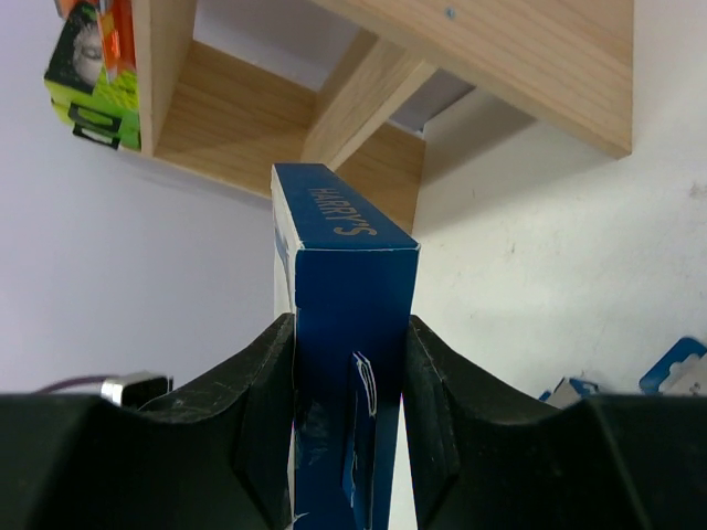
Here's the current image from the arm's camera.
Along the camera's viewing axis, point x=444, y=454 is 2.8 inches out.
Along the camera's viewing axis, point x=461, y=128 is 27.0 inches out.
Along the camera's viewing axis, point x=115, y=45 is 16.1 inches out.
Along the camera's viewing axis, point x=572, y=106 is 14.4 inches out.
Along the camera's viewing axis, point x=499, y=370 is 18.1 inches out.
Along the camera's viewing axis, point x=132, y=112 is 19.5 inches out.
